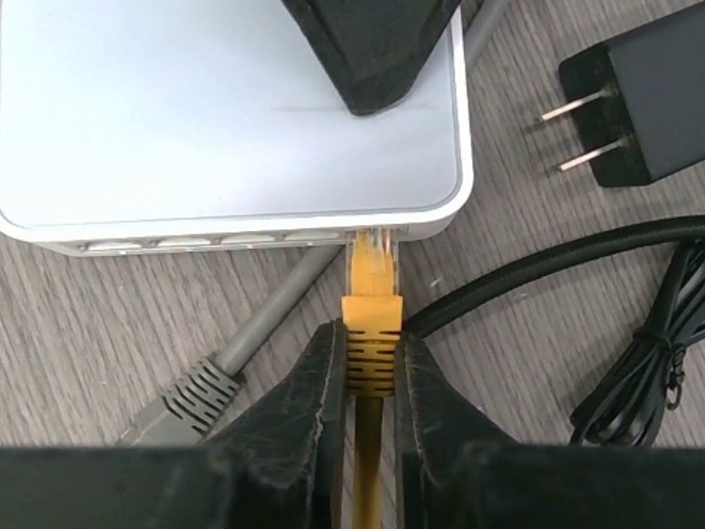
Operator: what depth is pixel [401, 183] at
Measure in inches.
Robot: 5
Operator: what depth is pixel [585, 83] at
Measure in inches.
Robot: 6
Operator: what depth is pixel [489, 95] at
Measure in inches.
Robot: 7
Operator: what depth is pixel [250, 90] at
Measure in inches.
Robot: 5
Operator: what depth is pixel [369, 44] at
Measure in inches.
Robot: 5
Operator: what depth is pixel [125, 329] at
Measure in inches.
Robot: 6
